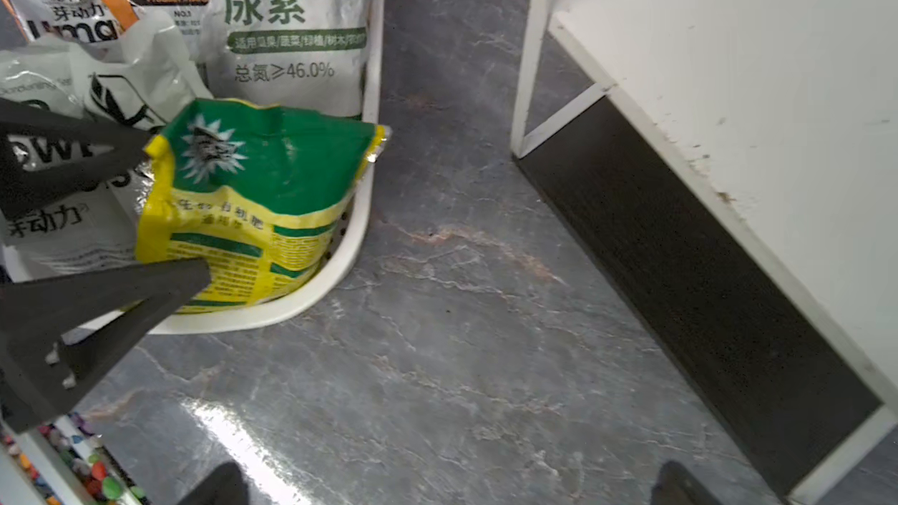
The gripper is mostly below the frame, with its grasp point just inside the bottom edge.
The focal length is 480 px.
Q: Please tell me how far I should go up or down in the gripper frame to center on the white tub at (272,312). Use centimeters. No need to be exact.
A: You'd move 8 centimeters down.
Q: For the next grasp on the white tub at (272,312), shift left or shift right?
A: Pretty sure it's left.
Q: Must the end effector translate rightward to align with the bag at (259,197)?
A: No
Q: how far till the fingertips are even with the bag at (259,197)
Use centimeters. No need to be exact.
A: Around 15 centimeters forward.
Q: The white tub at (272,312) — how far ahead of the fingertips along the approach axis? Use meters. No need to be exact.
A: 0.16 meters ahead.
